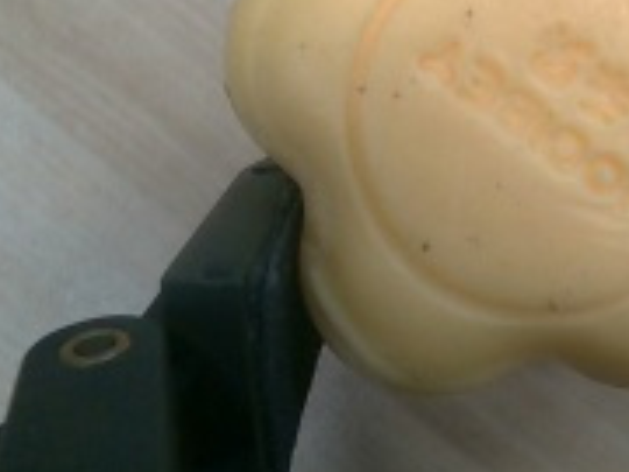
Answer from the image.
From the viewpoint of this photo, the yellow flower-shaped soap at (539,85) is 6.4 centimeters away.
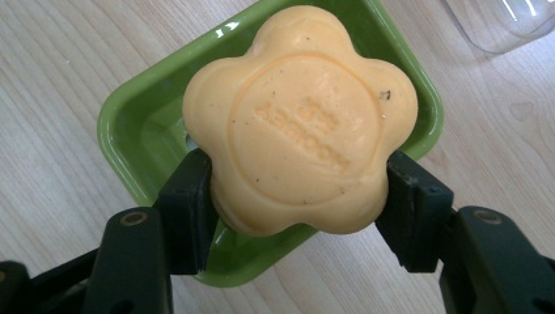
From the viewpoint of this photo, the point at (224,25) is 10.9 centimeters away.
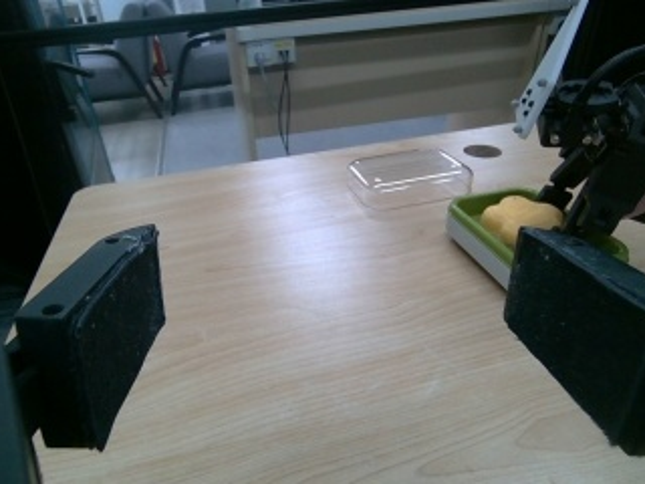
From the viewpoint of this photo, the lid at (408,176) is 51.3 centimeters away.
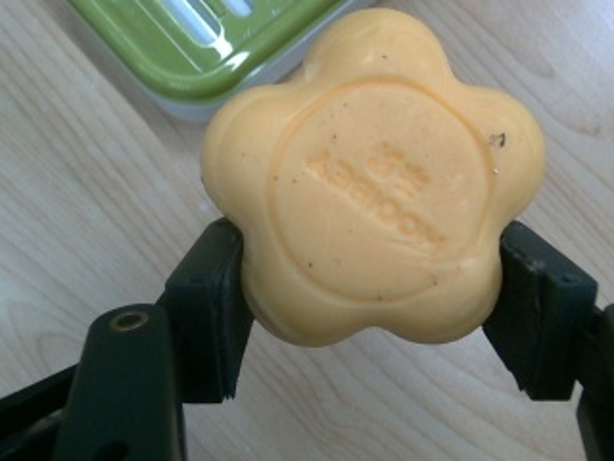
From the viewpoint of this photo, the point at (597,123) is 16.7 centimeters away.
